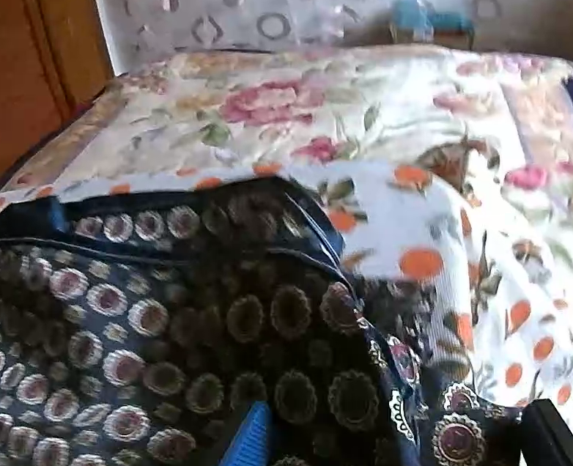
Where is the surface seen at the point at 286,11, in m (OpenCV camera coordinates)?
(-0.050, -0.946, 1.806)

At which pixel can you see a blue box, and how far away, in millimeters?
(427, 18), 1683 millimeters

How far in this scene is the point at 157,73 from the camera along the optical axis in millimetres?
1272

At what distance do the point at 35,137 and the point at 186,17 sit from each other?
104.6 centimetres

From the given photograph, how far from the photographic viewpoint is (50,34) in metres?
1.129

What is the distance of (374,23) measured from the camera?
1758 mm

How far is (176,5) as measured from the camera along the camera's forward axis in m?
1.870

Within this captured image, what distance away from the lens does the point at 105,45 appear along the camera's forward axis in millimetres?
2044

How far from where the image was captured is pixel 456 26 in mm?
1666

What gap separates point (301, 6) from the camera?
5.837 feet

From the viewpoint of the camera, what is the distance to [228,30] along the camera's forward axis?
1.901 m

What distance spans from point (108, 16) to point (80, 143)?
1331mm

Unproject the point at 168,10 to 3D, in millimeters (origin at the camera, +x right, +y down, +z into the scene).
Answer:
(-592, -1014, 1890)
